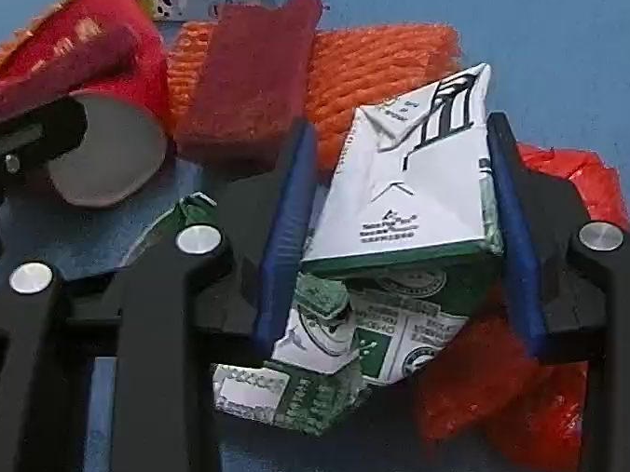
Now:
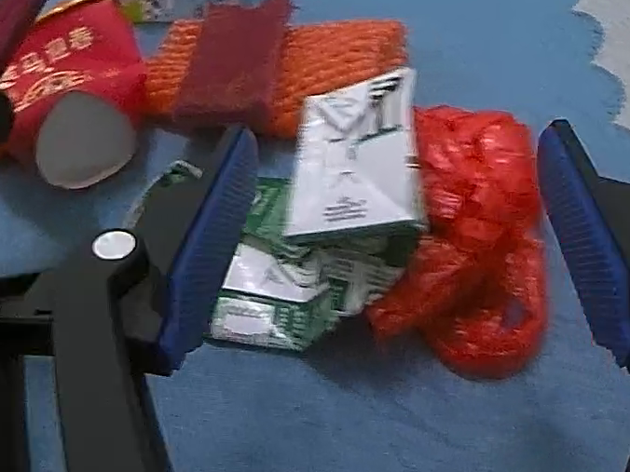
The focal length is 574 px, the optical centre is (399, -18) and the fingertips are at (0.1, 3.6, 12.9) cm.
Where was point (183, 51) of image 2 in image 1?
[193, 61]
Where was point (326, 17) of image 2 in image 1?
[361, 21]
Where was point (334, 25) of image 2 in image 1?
[372, 31]
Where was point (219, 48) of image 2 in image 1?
[232, 61]
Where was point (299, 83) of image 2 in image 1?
[332, 104]
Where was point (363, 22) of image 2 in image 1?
[408, 28]
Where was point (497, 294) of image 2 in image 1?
[574, 379]
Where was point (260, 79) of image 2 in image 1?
[281, 101]
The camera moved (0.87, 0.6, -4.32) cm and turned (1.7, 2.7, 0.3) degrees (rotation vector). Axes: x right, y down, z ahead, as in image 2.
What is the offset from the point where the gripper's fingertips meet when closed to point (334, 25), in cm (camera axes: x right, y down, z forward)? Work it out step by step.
In image 1: (372, 31)
Lens distortion: small
With the camera's turn undone = (372, 31) rotated by (-1.7, -2.7, -0.3) degrees = (345, 49)
Disparity in y = 49 - 25 = 24 px
Pixels from centre = 49 - (-18) = 67 px
Depth = (focal length * move down - pixels from centre * move ahead) / disparity = (574 * 0.6 - 67 * (-4.32)) / 24 = (344.4 - (-289.44)) / 24 = 633.84 / 24 = 26.4 cm
Right of the camera = (x - centre x) * depth / focal length = (334 - 399) * 26.4 / 574 = -3.0 cm
Down from the camera = (y - centre y) * depth / focal length = (25 - (-18)) * 26.4 / 574 = 2.0 cm
From the fingertips = (right, down, depth) - fingertips = (-3.0, 2.0, 26.4) - (0.1, 3.6, 12.9) = (-3.1, -1.6, 13.5) cm
If I closed now, would that point be between the fingertips? no
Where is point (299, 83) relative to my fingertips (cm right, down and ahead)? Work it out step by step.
In image 1: (332, 104)
Lens distortion: small
With the camera's turn undone = (332, 104) rotated by (-1.7, -2.7, -0.3) degrees = (305, 123)
Disparity in y = 123 - 83 = 40 px
Pixels from centre = 123 - (-18) = 141 px
Depth = (focal length * move down - pixels from centre * move ahead) / disparity = (574 * 0.6 - 141 * (-4.32)) / 40 = (344.4 - (-609.12)) / 40 = 953.52 / 40 = 23.8 cm
Right of the camera = (x - centre x) * depth / focal length = (299 - 399) * 23.8 / 574 = -4.1 cm
Down from the camera = (y - centre y) * depth / focal length = (83 - (-18)) * 23.8 / 574 = 4.2 cm
From the fingertips = (right, down, depth) - fingertips = (-4.1, 4.2, 23.8) - (0.1, 3.6, 12.9) = (-4.2, 0.6, 10.9) cm
If I closed now, would that point be between the fingertips? no
